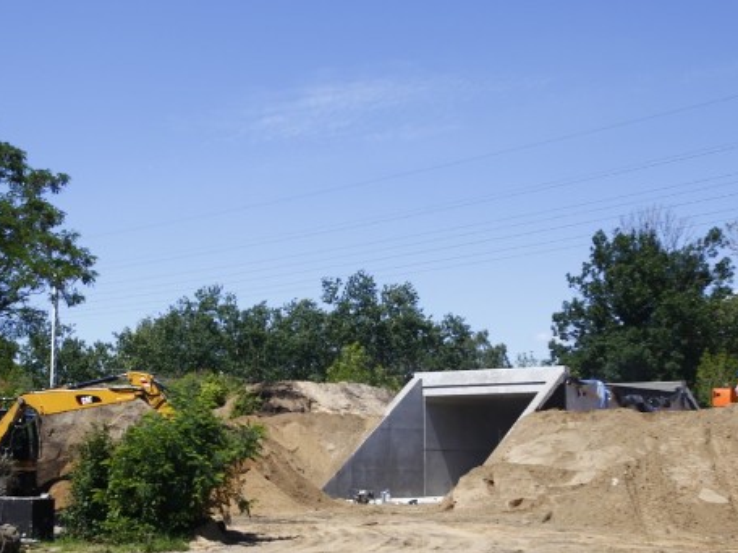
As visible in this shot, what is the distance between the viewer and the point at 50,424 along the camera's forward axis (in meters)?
35.8

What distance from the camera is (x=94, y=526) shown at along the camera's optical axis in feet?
85.8

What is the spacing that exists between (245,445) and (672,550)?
31.5ft

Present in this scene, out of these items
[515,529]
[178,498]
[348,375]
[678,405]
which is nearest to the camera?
[178,498]

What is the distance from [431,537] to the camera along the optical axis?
27986mm

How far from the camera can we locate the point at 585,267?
76489 mm

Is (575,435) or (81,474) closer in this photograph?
(81,474)

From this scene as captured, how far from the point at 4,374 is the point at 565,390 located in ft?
65.5

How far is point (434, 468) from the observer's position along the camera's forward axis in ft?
149

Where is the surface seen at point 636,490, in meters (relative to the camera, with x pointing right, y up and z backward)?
(7.35, -5.92, -33.30)

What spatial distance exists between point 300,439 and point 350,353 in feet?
92.7

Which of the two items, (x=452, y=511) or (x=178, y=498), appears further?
(x=452, y=511)

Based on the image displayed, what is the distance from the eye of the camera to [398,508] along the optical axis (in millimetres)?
38173

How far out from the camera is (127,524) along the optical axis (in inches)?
1011

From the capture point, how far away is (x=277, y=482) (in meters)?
38.7

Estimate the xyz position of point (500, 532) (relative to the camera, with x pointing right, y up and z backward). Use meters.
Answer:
(3.33, -6.50, -30.29)

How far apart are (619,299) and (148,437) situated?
52.5 metres

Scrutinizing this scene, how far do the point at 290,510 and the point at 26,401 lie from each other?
1138 centimetres

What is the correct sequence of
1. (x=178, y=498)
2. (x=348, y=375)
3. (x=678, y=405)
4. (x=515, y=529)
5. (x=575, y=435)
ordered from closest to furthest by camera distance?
(x=178, y=498) → (x=515, y=529) → (x=575, y=435) → (x=678, y=405) → (x=348, y=375)

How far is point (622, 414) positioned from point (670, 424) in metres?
1.72

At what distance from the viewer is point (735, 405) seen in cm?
3831

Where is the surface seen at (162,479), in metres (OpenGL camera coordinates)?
(-4.53, -4.46, -25.78)

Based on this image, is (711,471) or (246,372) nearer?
(711,471)
